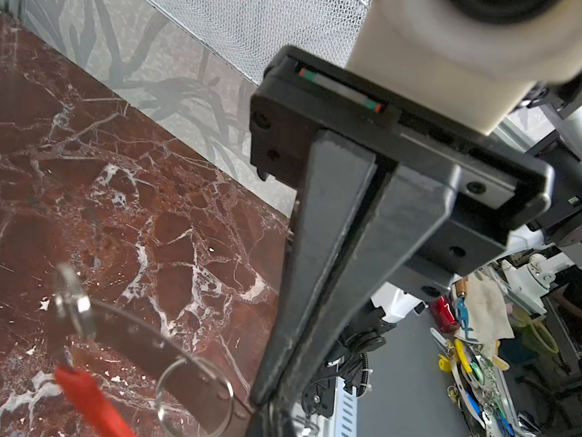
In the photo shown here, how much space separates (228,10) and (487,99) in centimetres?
60.2

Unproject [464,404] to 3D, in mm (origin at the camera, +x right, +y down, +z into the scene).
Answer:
(332, 337, 659)

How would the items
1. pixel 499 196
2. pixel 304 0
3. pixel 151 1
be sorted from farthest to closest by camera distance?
pixel 304 0
pixel 151 1
pixel 499 196

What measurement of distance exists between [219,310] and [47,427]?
0.233m

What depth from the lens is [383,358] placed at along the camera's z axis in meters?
0.627

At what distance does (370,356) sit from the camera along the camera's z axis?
60.9cm

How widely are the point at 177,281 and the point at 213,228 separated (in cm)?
12.8

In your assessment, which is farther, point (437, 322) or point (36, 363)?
point (437, 322)

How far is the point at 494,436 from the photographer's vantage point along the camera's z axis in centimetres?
64.5

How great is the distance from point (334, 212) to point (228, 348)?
0.404 meters

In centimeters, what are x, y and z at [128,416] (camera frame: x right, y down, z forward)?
(-17.2, 19.5, 33.8)

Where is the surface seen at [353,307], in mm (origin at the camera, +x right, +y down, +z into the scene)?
(18, 24, 97)

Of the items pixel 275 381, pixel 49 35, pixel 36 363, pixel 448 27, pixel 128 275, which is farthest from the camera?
pixel 49 35

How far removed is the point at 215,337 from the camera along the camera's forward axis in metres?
0.455

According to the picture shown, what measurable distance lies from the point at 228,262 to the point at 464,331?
57.7 centimetres

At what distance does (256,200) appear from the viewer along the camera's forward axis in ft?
2.299

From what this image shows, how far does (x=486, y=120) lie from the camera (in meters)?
0.110

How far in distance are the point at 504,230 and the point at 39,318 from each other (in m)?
0.421

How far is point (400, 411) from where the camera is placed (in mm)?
570

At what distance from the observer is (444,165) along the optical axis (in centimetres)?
10.7

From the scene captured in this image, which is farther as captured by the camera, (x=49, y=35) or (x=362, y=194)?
(x=49, y=35)

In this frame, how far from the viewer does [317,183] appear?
103 millimetres

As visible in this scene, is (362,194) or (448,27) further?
(362,194)
